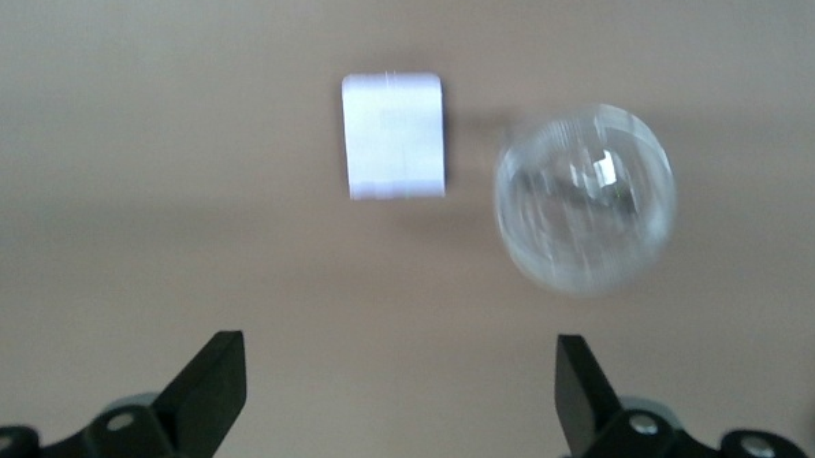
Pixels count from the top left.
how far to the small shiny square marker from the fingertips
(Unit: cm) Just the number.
26.4
